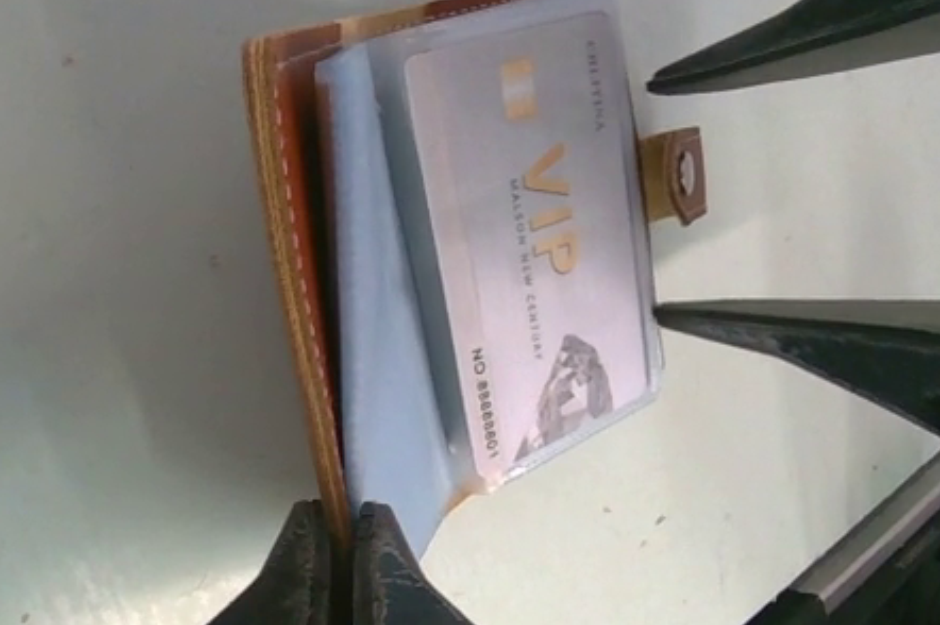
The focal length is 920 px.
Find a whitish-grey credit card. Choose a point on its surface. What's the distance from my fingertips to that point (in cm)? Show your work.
Where the fingertips would meet: at (346, 525), depth ≈ 14.9 cm
Whitish-grey credit card: at (517, 94), depth ≈ 18.2 cm
Ahead = object depth - fingertip depth = 18.2 - 14.9 = 3.3 cm
Right of the fingertips ≈ 3.4 cm
Down from the fingertips ≈ -8.2 cm
Distance = √(ahead² + right² + down²) = √(3.3² + 3.4² + (-8.2)²) = 9.5 cm
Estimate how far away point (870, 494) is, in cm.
33.9
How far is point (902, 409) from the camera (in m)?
0.162
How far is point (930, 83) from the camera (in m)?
0.325
